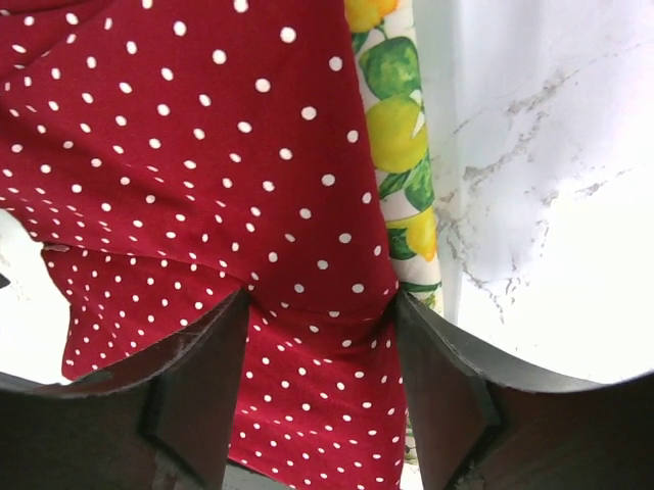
Can you see if the polka-dot cloth at (185, 142) is left of the fingertips? Write 1 for yes and 0 for no.
1
How far do the arm's fingertips sit from the lemon-print cloth at (382, 30)?
91 millimeters
How far is the polka-dot cloth at (185, 142) beyond where the jaws currently end, along the gripper axis?
27 millimeters
